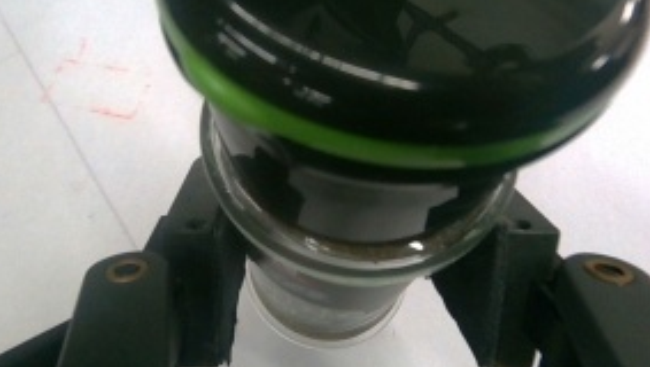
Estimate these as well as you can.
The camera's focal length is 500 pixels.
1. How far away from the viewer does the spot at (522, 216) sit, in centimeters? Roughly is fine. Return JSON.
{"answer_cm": 8}
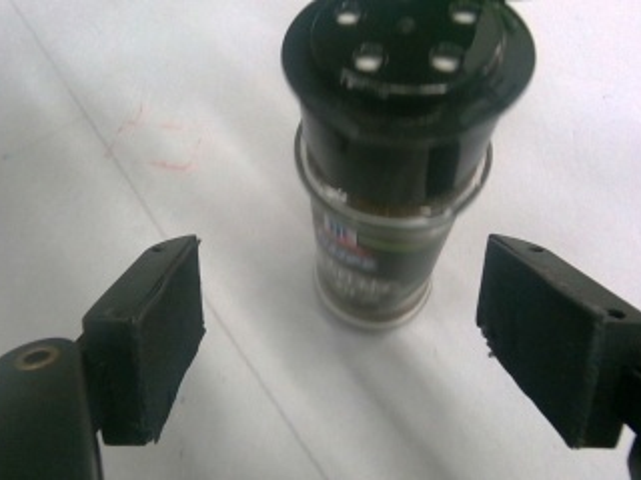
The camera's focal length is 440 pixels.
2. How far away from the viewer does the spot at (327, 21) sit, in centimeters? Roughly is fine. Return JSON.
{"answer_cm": 7}
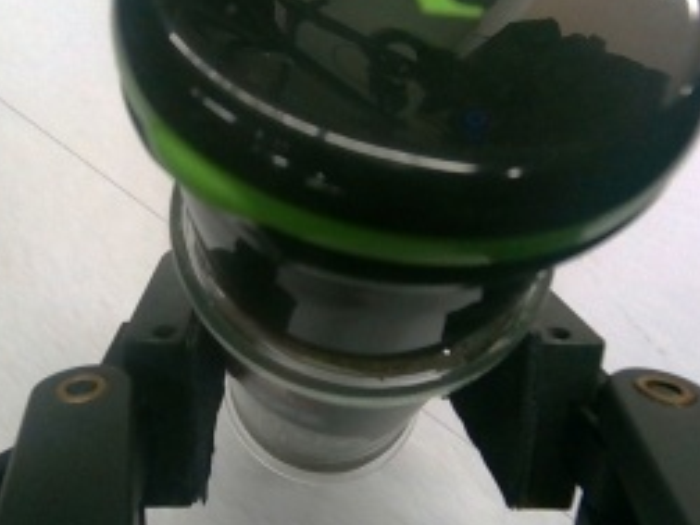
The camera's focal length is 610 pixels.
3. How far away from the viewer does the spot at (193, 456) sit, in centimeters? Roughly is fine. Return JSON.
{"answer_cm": 7}
